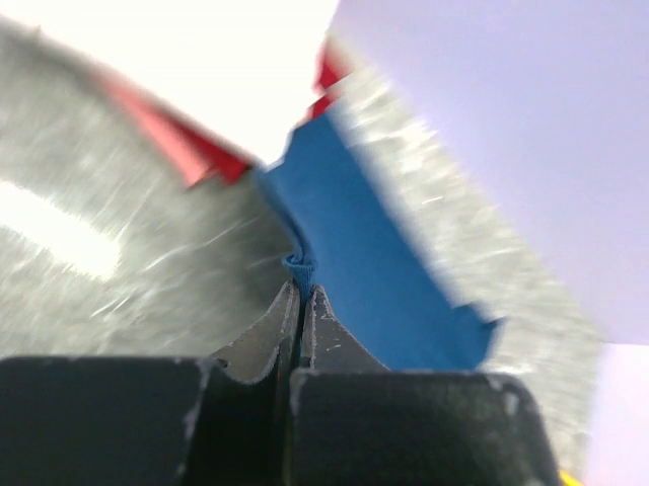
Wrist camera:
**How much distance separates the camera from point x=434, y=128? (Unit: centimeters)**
60.3 centimeters

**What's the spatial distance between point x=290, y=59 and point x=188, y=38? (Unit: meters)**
0.103 meters

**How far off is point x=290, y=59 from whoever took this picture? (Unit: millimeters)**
398 millimeters

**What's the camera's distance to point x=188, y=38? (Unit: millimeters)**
338 millimeters

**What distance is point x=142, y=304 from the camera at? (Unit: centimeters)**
35.9 centimeters

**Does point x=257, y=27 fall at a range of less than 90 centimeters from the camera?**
yes

